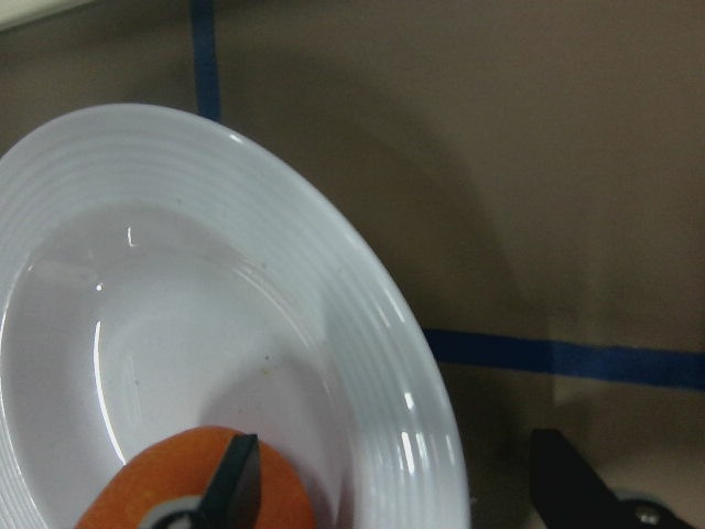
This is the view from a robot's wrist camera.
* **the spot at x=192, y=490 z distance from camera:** 14 centimeters
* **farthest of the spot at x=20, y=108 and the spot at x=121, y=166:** The spot at x=20, y=108
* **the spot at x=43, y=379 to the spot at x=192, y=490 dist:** 11 centimeters
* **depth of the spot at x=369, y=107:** 15 centimeters
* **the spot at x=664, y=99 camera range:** 12 centimeters
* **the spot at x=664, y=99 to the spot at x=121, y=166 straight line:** 15 centimeters
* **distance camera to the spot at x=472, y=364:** 15 centimeters
